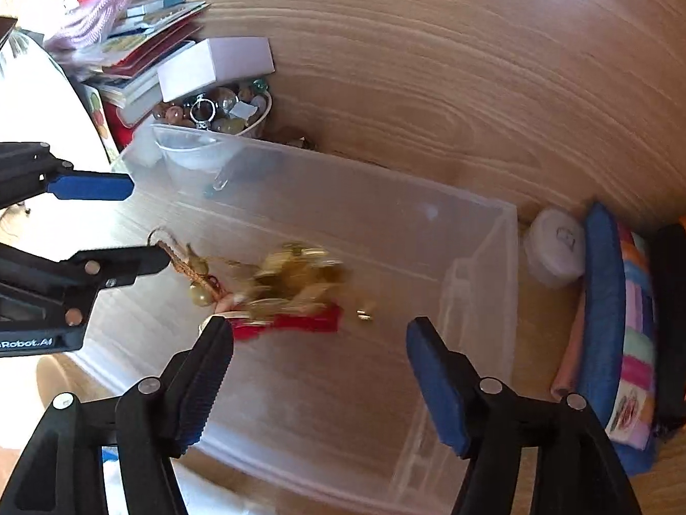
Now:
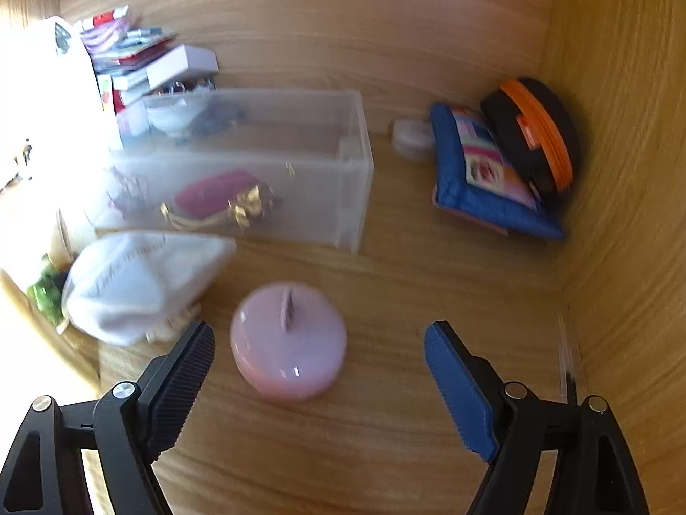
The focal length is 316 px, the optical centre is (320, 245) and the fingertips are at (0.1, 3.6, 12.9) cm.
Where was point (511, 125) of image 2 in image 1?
[685, 349]
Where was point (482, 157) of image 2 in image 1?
[633, 389]
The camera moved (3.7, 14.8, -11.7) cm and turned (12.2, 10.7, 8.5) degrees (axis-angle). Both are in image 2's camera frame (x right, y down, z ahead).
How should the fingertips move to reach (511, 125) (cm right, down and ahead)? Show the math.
Match in image 1: (685, 349)
Lens distortion: too large to triangulate
Depth by eye ≈ 21.8 cm
Right of the camera ≈ 16.2 cm
Down from the camera ≈ -10.2 cm
From the fingertips = (right, down, depth) - fingertips = (16.2, -10.2, 21.8) - (0.1, 3.6, 12.9) = (16.1, -13.8, 8.9) cm
Would closing now pinch that exact spot? no
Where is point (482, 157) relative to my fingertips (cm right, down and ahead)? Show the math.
Match in image 1: (633, 389)
Lens distortion: too large to triangulate
Depth by eye ≈ 22.9 cm
Right of the camera ≈ 13.3 cm
Down from the camera ≈ -7.2 cm
From the fingertips = (right, down, depth) - fingertips = (13.3, -7.2, 22.9) - (0.1, 3.6, 12.9) = (13.2, -10.8, 10.0) cm
Would closing now pinch that exact spot? no
